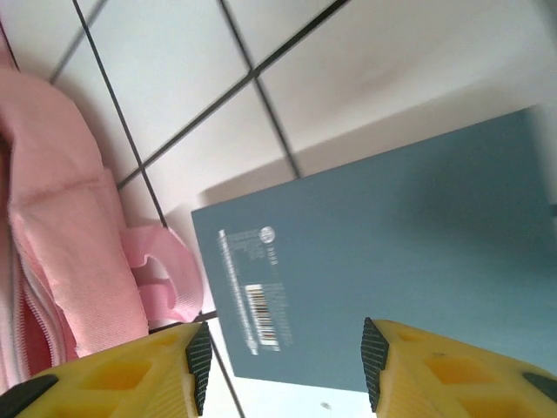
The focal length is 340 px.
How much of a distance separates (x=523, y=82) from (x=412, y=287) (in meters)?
0.07

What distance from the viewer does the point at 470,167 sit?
4.16 inches

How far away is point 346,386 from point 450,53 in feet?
0.44

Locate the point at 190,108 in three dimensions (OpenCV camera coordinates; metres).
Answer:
(-0.047, -0.056, 0.183)

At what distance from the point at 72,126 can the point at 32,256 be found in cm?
8.7

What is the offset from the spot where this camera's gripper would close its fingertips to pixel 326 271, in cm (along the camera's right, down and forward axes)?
(1.8, -1.1, 4.6)

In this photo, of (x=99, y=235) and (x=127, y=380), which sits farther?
(x=99, y=235)

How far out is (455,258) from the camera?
0.367 ft

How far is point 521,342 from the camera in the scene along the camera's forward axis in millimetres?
106

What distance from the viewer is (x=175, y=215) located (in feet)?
0.67

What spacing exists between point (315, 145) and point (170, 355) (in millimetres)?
104

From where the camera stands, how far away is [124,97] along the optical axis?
212 mm

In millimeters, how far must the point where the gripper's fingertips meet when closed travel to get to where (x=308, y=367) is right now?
70

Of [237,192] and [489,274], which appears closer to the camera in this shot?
[489,274]

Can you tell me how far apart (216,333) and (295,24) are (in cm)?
16.8

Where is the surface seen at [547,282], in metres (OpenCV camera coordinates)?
(0.079, 0.020, 0.100)

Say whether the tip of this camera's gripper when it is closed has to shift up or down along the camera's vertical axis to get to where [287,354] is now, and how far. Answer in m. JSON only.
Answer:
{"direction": "down", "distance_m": 0.031}

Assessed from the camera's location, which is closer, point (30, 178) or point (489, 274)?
point (489, 274)

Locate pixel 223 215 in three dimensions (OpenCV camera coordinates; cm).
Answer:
(-2.7, 0.1, 16.6)

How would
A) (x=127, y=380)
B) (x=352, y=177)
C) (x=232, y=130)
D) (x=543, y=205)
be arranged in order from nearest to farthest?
(x=127, y=380), (x=543, y=205), (x=352, y=177), (x=232, y=130)

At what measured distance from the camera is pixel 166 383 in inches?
2.62

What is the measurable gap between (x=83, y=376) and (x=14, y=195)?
0.17 meters

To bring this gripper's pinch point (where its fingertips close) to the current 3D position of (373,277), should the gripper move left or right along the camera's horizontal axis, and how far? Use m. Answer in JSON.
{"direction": "right", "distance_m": 0.034}

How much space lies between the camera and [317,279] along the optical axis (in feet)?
0.47

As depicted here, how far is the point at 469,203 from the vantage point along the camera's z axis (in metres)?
0.11

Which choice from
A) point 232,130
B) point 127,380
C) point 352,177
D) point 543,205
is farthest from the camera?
point 232,130

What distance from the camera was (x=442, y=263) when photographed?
114mm
